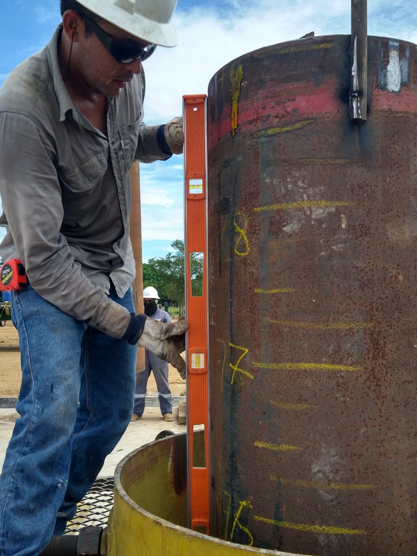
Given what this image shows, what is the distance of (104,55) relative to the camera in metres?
1.81

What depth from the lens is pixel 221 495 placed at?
1691mm

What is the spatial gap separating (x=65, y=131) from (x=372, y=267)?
43.9 inches

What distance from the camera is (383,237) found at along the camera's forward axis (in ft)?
4.78

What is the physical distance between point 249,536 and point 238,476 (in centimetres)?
17

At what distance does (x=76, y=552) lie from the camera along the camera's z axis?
6.13ft

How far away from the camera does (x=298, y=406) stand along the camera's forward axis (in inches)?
57.3

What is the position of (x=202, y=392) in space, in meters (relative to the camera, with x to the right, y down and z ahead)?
(-0.02, 0.36, 1.76)

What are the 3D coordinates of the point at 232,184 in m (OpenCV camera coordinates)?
(0.07, -0.27, 1.63)

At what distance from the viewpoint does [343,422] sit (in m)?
1.43

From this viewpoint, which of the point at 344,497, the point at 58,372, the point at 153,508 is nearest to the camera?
the point at 344,497

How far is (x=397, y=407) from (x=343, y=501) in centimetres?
28

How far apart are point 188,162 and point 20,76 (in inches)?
25.3

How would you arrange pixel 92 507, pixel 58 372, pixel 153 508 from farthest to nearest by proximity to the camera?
1. pixel 92 507
2. pixel 153 508
3. pixel 58 372

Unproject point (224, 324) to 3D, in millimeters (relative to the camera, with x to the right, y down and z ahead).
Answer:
(47, 138, 1665)

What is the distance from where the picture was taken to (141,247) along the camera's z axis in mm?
7153

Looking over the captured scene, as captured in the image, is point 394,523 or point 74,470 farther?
point 74,470

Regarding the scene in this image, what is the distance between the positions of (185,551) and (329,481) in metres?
0.41

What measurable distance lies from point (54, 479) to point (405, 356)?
115 centimetres

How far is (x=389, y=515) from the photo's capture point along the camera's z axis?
1454 mm

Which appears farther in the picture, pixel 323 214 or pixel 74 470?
pixel 74 470

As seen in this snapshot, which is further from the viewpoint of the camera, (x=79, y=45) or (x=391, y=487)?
(x=79, y=45)

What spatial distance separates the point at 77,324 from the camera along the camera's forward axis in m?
1.94
